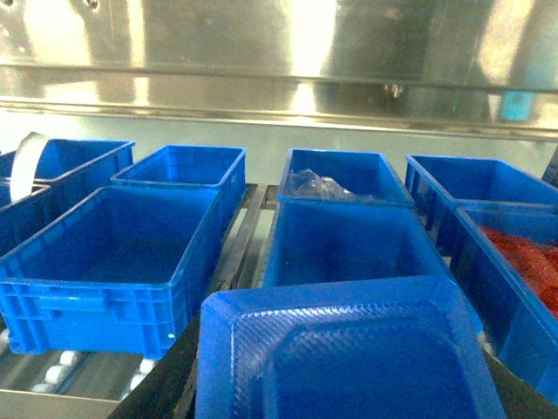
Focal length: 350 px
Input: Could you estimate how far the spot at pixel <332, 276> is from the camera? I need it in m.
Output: 0.86 metres.
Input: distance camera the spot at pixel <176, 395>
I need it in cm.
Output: About 6 centimetres.
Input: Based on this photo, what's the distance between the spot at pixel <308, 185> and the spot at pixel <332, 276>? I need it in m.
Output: I get 0.32 metres.
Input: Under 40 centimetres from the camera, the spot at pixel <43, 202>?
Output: No
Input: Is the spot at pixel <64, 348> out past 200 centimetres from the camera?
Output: No
